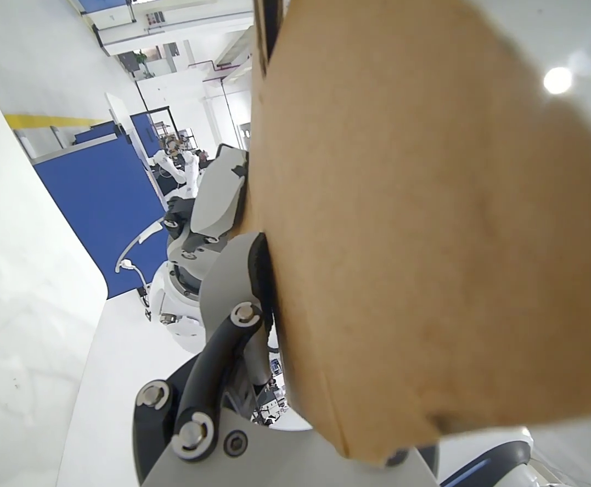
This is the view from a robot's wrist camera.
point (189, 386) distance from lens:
65 millimetres.
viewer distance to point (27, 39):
2234 millimetres.
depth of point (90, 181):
959 millimetres.
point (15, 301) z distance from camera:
312 millimetres.
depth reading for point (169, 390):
69 millimetres.
